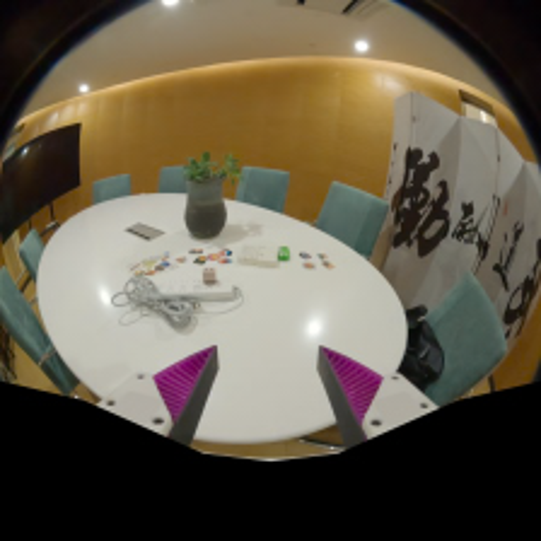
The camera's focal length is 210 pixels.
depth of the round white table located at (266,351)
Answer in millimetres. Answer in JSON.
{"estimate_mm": 486}
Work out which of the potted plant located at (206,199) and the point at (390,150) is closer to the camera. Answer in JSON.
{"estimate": "potted plant located at (206,199)"}
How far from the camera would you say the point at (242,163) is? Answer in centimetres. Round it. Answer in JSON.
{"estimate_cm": 290}
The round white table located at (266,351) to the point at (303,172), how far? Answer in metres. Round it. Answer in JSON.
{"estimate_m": 2.73}
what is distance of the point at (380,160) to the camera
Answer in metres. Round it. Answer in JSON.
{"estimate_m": 2.03}
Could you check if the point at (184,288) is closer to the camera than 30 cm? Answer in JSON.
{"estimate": false}
